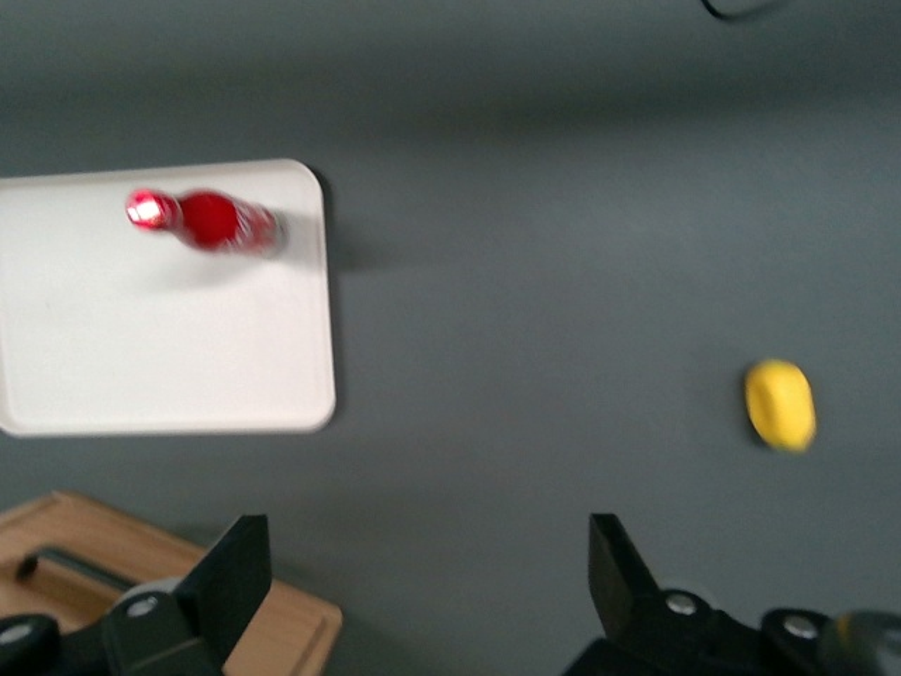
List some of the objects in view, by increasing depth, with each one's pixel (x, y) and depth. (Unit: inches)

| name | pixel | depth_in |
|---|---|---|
| red bottle | [204, 220] | 15.9 |
| yellow lemon | [780, 406] | 19.4 |
| brown wooden box | [293, 633] | 20.5 |
| white tray | [107, 326] | 22.2 |

